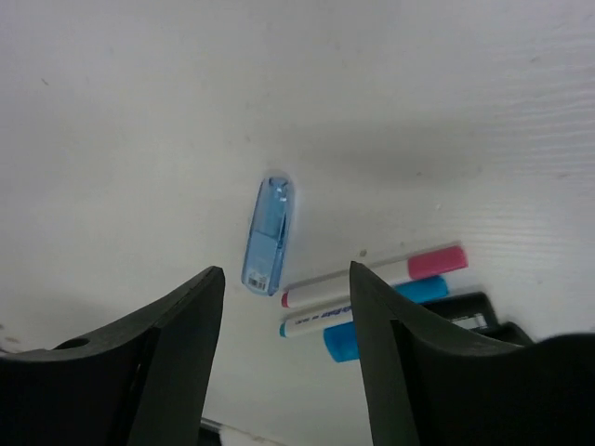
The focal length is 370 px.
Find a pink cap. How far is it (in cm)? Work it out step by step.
Pixel: (449, 259)
Endpoints: (408, 270), (465, 255)
Size in the image = sqrt((465 - 408)^2 + (270 - 255)^2) = 59 px
True size: about 3.1 cm
Depth = focal length * true size / size in the image = 370 * 3.1 / 59 = 19.4 cm
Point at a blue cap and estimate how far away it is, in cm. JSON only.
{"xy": [339, 338], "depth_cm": 24.2}
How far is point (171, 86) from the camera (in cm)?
23.1
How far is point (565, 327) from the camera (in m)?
0.19
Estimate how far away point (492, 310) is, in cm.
19.7
